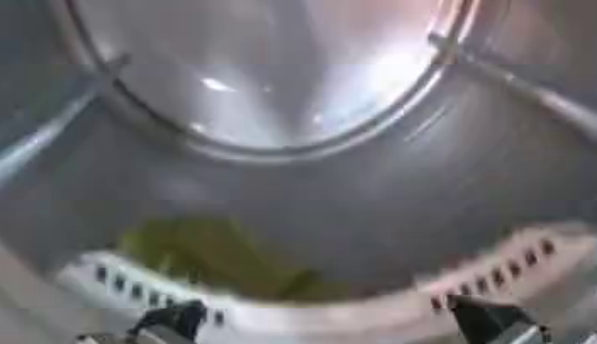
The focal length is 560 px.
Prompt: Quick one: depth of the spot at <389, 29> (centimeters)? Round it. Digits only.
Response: 87

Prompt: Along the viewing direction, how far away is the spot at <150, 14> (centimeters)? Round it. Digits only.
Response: 85

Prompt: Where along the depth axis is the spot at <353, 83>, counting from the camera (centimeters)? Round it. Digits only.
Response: 90

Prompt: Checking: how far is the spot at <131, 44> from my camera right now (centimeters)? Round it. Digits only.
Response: 86

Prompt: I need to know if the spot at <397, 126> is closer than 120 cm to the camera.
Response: Yes.

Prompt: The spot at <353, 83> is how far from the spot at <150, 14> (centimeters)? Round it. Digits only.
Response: 34

